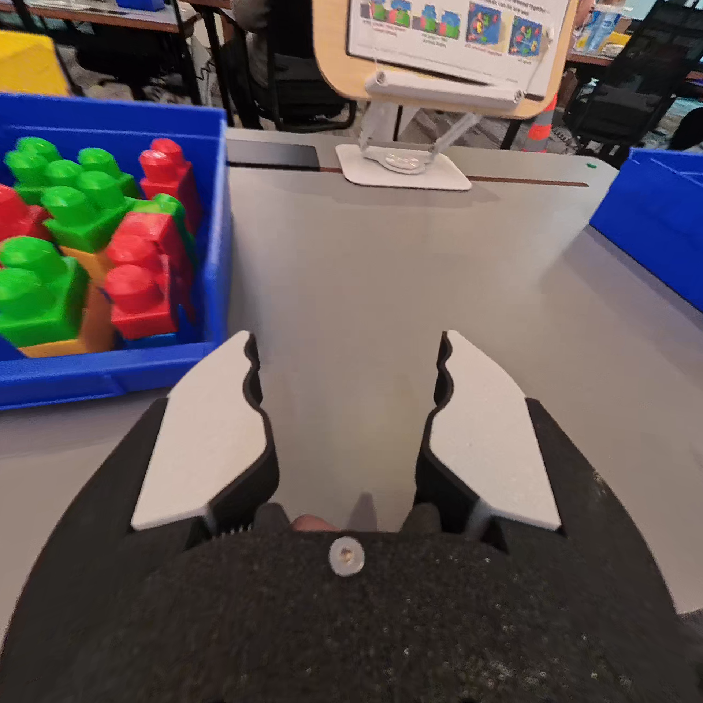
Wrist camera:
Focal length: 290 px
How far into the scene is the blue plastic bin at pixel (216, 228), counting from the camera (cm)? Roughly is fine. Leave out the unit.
18
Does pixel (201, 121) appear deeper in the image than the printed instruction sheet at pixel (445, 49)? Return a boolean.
False
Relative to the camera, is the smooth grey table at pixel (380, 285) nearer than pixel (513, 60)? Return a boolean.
True
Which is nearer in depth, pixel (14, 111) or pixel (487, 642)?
pixel (487, 642)
